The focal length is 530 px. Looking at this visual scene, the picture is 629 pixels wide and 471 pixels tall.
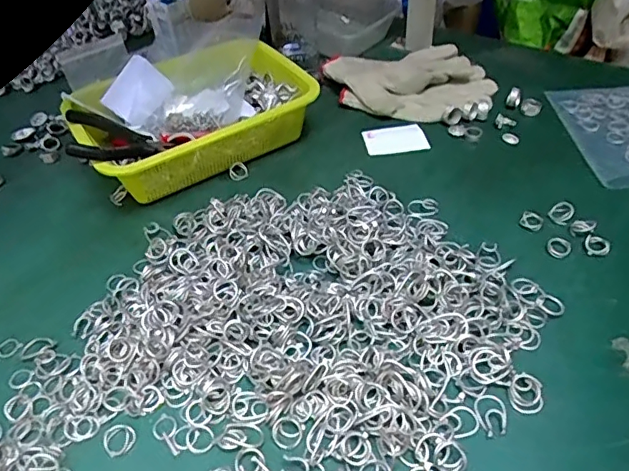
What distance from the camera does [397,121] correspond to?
69.1 centimetres

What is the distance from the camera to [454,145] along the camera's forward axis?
649 mm

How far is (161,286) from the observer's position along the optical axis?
49.7 centimetres

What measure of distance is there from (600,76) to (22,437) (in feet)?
2.50

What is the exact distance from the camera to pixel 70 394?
1.412 feet

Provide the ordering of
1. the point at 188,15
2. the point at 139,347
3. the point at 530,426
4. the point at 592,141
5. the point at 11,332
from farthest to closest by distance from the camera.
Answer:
the point at 188,15
the point at 592,141
the point at 11,332
the point at 139,347
the point at 530,426

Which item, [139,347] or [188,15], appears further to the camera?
[188,15]

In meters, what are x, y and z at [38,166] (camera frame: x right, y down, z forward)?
(-0.344, -0.086, 0.666)

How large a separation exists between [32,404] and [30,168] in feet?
1.13

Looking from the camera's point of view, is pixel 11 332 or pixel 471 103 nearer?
pixel 11 332

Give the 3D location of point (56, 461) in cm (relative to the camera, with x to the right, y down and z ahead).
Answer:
(-18.8, 16.5, 39.0)

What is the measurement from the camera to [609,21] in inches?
58.70

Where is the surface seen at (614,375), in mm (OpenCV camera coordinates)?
(234, 110, 418)

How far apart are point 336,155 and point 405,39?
1.009 ft

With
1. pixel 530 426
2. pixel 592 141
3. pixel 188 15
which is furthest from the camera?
pixel 188 15

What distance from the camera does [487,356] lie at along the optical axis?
16.59 inches

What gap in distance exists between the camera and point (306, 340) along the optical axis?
45.1 cm

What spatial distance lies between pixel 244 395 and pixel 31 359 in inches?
7.60

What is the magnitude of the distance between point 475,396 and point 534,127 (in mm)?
396

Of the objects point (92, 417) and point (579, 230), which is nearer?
point (92, 417)

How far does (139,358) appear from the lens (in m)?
0.44

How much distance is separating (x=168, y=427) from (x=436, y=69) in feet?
1.92

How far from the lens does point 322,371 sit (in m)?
0.42
